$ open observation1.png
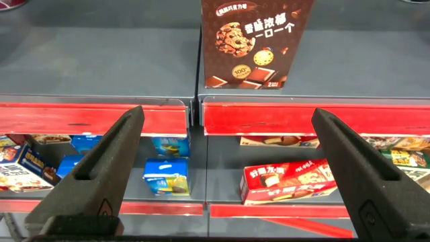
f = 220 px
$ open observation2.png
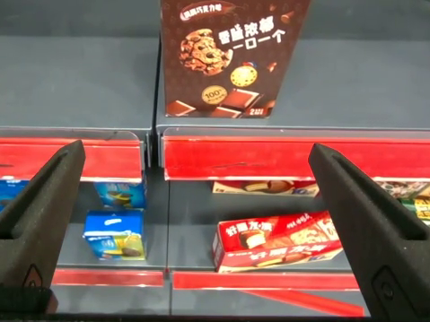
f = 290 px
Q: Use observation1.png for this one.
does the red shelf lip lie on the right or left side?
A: Left
